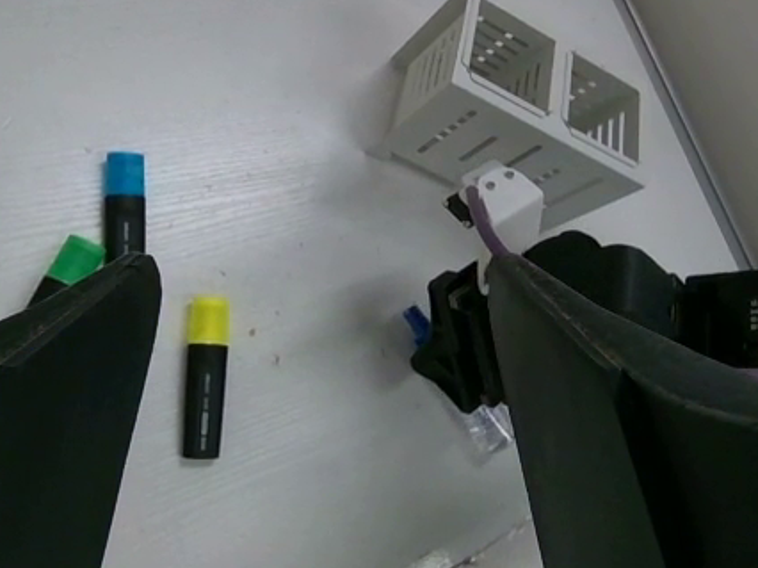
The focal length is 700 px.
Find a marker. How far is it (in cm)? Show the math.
Pixel: (207, 353)
Edges: (202, 459), (209, 297)
Size in the image = sqrt((209 - 202)^2 + (459 - 297)^2) = 162 px
Physical size: about 10.3 cm
Depth = focal length * physical size / size in the image = 700 * 10.3 / 162 = 44.5 cm
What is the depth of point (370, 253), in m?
0.560
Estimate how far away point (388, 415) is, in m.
0.519
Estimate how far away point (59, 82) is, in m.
0.494
